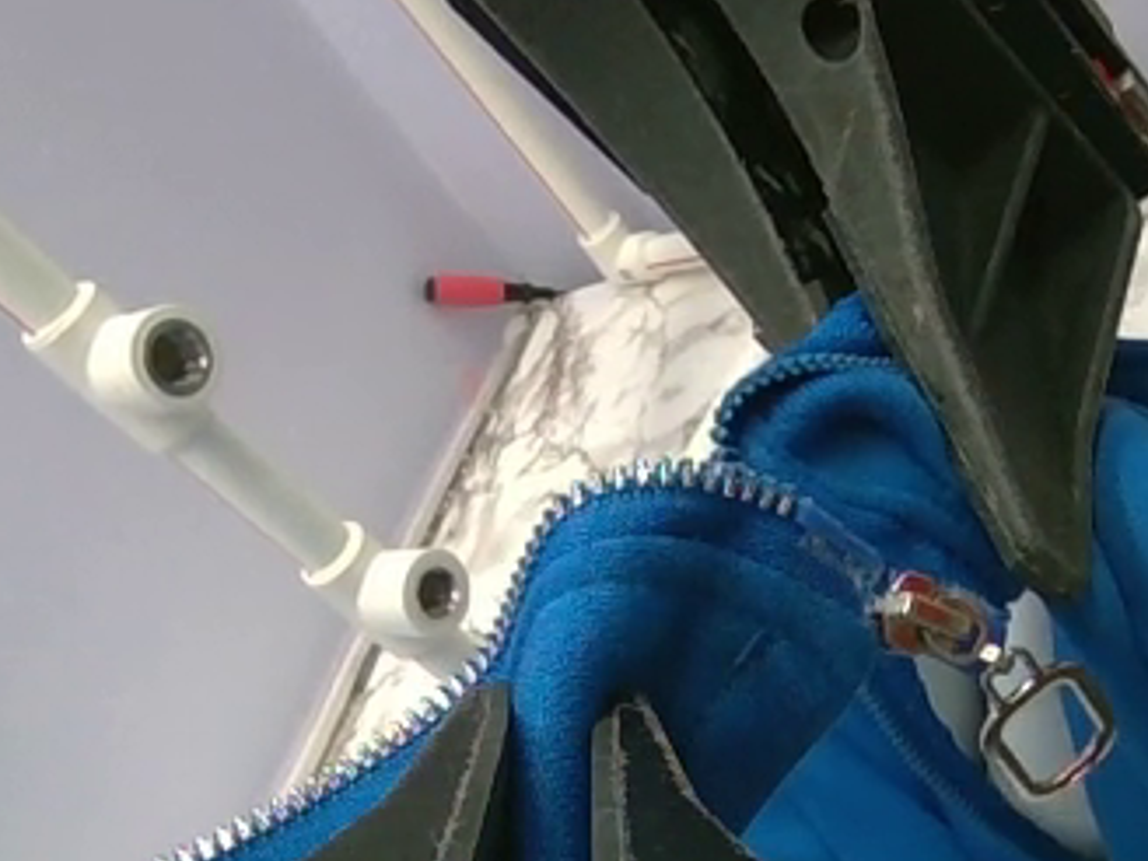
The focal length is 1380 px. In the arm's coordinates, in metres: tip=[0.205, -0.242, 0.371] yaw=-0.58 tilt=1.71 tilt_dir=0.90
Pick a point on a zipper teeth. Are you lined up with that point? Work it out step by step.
Zipper teeth: pixel (729, 481)
Spot straight below the gripper: (558, 726)
Offset right in the picture: about 0.027 m
Offset up in the picture: about 0.018 m
Picture right, in the arm's axes = (cos(yaw), sin(yaw)) = (cos(-0.58), sin(-0.58)) = (0.836, -0.548)
Picture up, in the arm's axes = (-sin(yaw), cos(yaw)) = (0.548, 0.836)
Move = offset right * picture right + offset up * picture up = 0.027 * (0.836, -0.548) + 0.018 * (0.548, 0.836) = (0.032, 0.000) m
New position = tip + move = (0.205, -0.242) + (0.032, 0.000) = (0.237, -0.242) m
Distance to move = sqrt(0.032^2 + 0.000^2) = 0.032 m
Lined up (within 0.02 m)? 0.032 >= 0.02, so no
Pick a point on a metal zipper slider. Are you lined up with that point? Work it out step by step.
Metal zipper slider: pixel (925, 621)
Spot straight below the gripper: (558, 726)
Offset right in the picture: about 0.034 m
Offset up in the picture: about 0.021 m
Picture right, in the arm's axes = (cos(yaw), sin(yaw)) = (cos(-0.58), sin(-0.58)) = (0.836, -0.548)
Picture up, in the arm's axes = (-sin(yaw), cos(yaw)) = (0.548, 0.836)
Move = offset right * picture right + offset up * picture up = 0.034 * (0.836, -0.548) + 0.021 * (0.548, 0.836) = (0.040, -0.001) m
New position = tip + move = (0.205, -0.242) + (0.040, -0.001) = (0.245, -0.243) m
Distance to move = sqrt(0.040^2 + (-0.001)^2) = 0.040 m
Lined up (within 0.02 m)? 0.040 >= 0.02, so no
